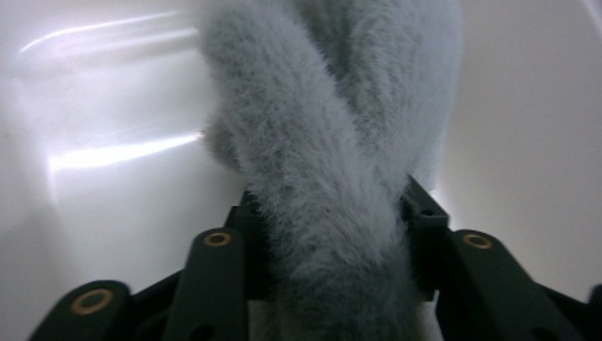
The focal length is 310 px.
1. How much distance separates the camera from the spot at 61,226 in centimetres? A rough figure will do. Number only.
13
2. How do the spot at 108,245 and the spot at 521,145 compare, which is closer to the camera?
spot at 108,245
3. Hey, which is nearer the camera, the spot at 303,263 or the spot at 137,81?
spot at 303,263
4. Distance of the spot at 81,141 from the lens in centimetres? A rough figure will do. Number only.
14
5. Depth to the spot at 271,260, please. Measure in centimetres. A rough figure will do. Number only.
8
